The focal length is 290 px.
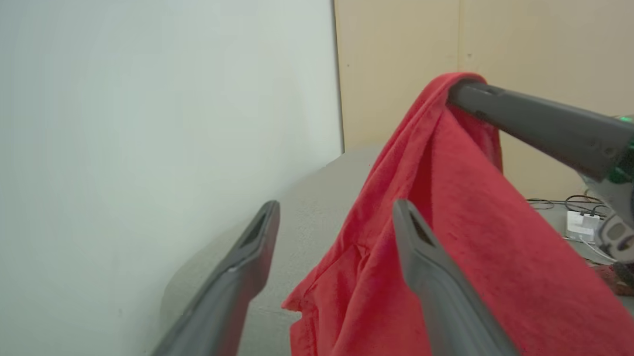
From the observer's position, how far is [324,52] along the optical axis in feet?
4.029

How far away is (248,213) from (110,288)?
388 millimetres

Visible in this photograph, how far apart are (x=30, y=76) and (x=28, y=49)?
3.4cm

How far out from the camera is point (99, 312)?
46.7 centimetres

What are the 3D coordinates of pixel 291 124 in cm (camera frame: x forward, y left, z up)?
(101.6, 8.6, 18.4)

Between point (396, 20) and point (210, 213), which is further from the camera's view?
point (396, 20)

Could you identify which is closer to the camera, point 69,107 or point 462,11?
point 69,107

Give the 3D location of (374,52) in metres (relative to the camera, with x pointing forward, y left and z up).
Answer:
(1.226, -0.243, 0.528)

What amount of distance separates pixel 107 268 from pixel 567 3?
5.039ft

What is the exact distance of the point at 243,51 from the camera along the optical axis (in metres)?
0.779

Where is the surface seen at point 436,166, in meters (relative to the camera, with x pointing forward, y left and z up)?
(0.132, -0.057, 0.005)

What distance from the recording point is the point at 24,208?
382 millimetres

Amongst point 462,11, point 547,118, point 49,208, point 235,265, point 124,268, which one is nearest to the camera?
point 235,265

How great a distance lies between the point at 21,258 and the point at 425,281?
53.1cm

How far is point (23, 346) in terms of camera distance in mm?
368

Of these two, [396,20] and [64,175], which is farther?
[396,20]

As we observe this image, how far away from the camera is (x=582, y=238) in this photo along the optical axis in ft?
2.740

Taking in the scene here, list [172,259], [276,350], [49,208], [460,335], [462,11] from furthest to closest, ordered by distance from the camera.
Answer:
[462,11]
[172,259]
[49,208]
[276,350]
[460,335]

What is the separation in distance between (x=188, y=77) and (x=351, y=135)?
829mm

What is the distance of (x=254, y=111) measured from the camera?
2.749ft

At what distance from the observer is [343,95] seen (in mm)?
1310

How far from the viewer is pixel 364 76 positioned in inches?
49.63

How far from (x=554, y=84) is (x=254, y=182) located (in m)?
1.162
